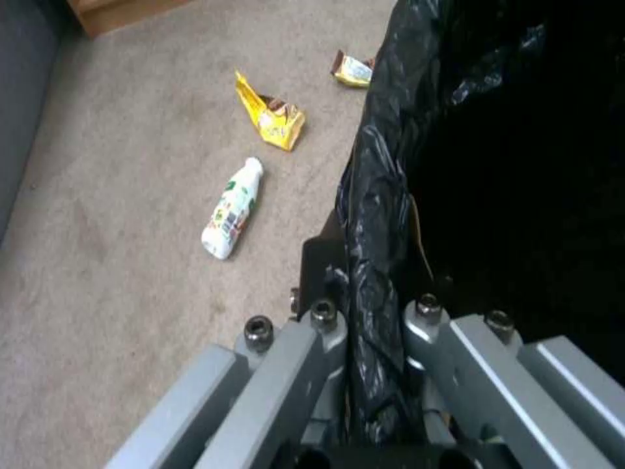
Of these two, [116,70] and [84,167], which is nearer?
[84,167]

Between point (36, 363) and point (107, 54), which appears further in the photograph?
point (107, 54)

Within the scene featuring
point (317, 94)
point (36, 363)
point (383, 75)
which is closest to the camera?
point (383, 75)

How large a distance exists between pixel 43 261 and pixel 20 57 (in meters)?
0.439

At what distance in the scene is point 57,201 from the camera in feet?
2.153

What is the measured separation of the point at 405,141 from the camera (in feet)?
0.394

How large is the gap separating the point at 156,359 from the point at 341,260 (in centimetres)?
44.2

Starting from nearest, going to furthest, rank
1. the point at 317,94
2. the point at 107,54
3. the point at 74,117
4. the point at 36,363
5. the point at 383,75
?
the point at 383,75 → the point at 36,363 → the point at 317,94 → the point at 74,117 → the point at 107,54

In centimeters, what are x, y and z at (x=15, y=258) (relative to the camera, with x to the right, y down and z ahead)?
(-56.9, 3.1, 60.9)

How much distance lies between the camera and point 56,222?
0.631 meters

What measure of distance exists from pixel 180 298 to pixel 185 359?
7.9 centimetres

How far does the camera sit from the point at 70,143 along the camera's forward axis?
73.4 cm

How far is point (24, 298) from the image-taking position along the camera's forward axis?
1.852 ft

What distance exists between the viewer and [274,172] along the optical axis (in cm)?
58.8

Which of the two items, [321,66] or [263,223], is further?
[321,66]

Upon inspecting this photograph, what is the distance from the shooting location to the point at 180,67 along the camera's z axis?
0.792m

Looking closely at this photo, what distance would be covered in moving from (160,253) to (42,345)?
0.211 metres

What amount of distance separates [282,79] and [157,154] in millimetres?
290

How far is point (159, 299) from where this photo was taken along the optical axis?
1.685 feet

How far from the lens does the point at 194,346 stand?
0.469 metres

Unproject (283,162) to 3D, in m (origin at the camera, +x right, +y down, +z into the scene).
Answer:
(-0.053, -0.104, 0.596)

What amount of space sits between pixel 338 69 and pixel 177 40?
1.583 feet

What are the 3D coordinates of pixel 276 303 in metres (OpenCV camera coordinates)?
(-0.053, 0.074, 0.476)
